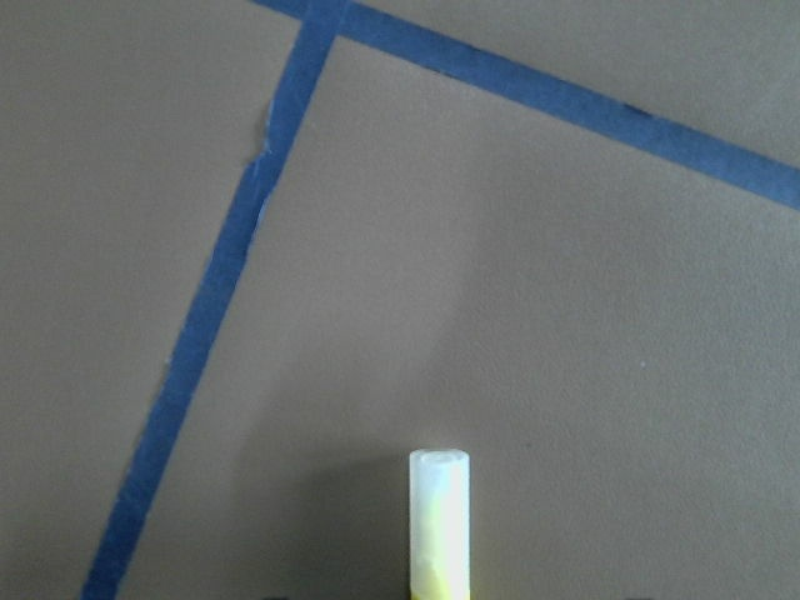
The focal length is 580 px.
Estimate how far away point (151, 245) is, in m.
0.163
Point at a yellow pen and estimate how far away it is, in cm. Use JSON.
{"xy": [438, 471], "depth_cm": 15.3}
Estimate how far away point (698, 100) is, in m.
0.157
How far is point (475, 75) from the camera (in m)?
0.159
